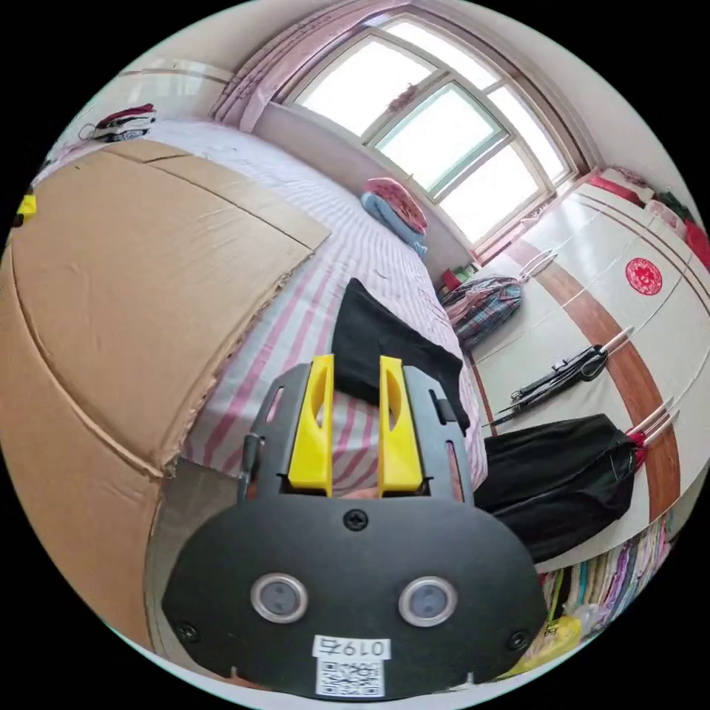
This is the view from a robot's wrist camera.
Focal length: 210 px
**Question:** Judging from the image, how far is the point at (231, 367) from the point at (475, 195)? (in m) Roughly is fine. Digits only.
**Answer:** 2.86

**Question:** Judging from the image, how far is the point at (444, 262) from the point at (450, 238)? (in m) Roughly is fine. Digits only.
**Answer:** 0.29

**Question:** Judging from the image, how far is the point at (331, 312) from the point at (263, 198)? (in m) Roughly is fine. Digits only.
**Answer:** 0.48

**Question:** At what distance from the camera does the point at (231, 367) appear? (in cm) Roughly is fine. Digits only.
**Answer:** 23

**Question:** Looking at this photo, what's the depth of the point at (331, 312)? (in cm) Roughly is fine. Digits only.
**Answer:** 43

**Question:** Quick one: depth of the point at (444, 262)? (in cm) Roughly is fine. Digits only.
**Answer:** 215

